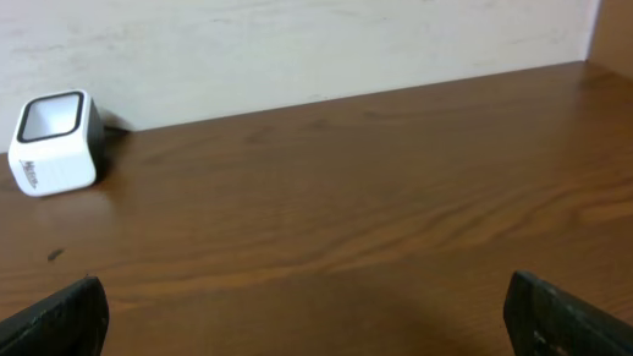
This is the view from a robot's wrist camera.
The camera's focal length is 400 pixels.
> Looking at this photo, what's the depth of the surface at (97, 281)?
0.092 m
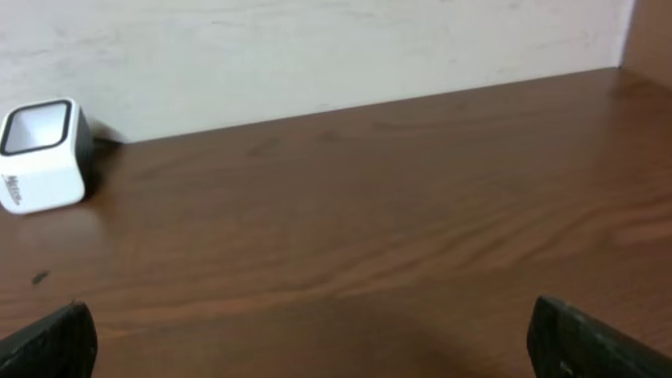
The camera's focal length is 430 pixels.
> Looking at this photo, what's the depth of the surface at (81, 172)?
0.456 m
